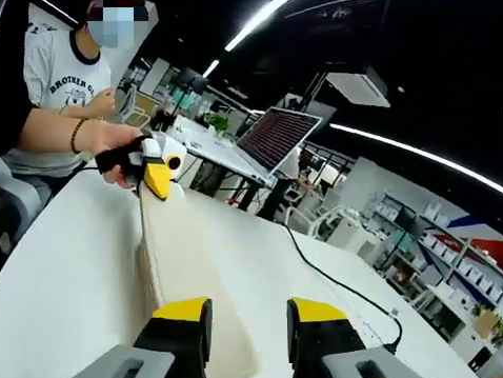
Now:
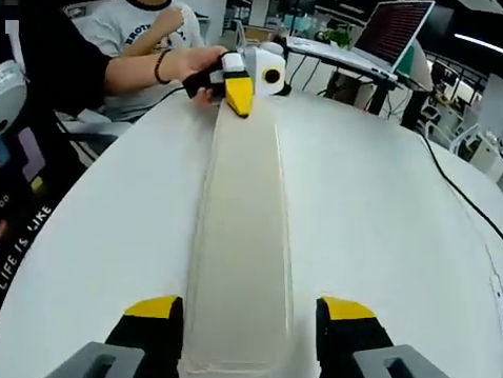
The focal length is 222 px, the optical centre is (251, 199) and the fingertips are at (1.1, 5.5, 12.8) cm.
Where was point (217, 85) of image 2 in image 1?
[135, 167]
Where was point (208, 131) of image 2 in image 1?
[121, 209]
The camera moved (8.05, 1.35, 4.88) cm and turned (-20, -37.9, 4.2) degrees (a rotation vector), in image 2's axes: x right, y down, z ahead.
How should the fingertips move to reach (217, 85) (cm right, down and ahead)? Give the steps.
Same point in image 1: (135, 167)
Lens distortion: too large to triangulate
Depth by eye ≈ 25.7 cm
Right of the camera ≈ -4.4 cm
Down from the camera ≈ -14.7 cm
Offset = (right, down, depth) - fingertips = (-4.4, -14.7, 25.7) - (1.1, 5.5, 12.8) = (-5.5, -20.2, 12.9) cm
Would the fingertips close on that exact spot? no
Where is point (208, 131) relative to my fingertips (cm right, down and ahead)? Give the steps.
Same point in image 1: (121, 209)
Lens distortion: too large to triangulate
Depth by eye ≈ 27.5 cm
Right of the camera ≈ -5.6 cm
Down from the camera ≈ -8.9 cm
Offset = (right, down, depth) - fingertips = (-5.6, -8.9, 27.5) - (1.1, 5.5, 12.8) = (-6.7, -14.4, 14.7) cm
Would the fingertips close on that exact spot? no
